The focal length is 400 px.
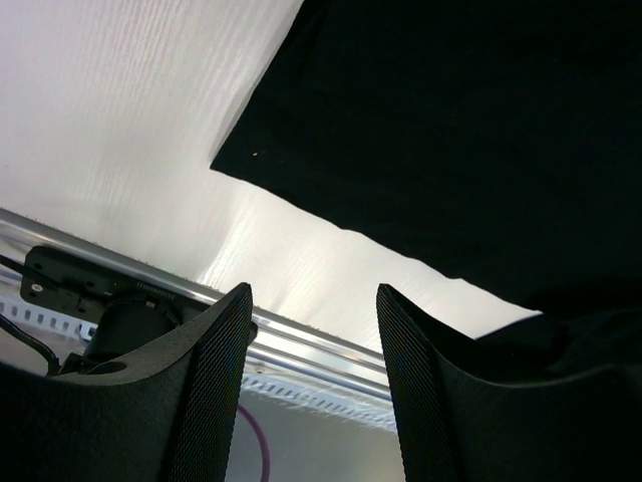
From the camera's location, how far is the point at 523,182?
10.39 inches

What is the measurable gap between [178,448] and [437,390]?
0.051m

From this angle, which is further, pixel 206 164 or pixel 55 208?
pixel 55 208

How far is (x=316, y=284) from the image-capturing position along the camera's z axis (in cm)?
33.9

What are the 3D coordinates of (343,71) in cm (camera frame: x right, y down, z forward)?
(1.2, -9.4, 21.5)

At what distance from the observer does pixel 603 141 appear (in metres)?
0.240

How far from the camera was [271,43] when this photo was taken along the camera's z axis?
0.212m

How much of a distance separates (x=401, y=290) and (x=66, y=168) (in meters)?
0.271

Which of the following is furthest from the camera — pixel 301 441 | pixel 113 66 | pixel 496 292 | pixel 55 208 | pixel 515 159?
pixel 301 441

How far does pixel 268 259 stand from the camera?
0.320 metres

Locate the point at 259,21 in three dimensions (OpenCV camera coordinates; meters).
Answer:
(-0.033, -0.116, 0.205)

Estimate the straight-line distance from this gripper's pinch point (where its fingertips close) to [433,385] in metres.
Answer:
0.074

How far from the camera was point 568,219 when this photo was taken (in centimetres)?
28.4

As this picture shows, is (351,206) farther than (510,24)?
Yes

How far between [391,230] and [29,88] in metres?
0.247

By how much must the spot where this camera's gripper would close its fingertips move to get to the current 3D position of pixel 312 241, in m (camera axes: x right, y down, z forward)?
(-0.004, -0.020, 0.157)

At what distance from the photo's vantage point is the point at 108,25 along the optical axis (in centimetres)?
20.7

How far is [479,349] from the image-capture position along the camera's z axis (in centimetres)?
8.5

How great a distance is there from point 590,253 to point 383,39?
0.768 ft

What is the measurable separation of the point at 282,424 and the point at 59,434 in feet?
1.680

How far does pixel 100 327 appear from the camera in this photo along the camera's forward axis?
12.61 inches

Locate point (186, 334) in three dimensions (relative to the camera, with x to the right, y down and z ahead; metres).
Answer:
(-0.033, 0.022, 0.094)

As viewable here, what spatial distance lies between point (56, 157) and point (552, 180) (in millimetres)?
332

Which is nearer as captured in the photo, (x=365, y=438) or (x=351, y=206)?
(x=351, y=206)

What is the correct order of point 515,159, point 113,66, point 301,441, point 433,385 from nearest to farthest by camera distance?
point 433,385, point 113,66, point 515,159, point 301,441

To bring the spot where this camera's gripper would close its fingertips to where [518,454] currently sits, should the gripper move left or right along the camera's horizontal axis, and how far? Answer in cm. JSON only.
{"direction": "right", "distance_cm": 3.1}

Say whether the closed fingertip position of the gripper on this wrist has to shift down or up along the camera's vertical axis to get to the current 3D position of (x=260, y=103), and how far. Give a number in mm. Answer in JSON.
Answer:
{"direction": "up", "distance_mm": 100}
